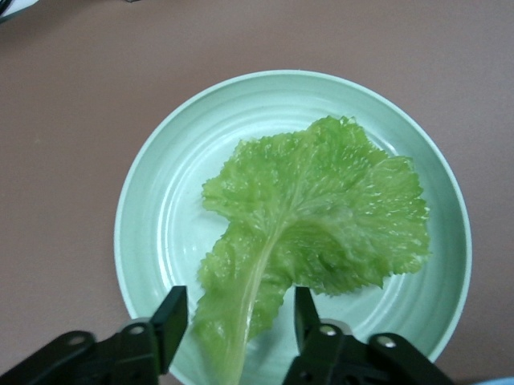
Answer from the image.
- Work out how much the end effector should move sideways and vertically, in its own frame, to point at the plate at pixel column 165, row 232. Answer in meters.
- Left: 0.046 m and up: 0.038 m
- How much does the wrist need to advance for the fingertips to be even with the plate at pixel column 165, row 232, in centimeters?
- Around 2.6 cm
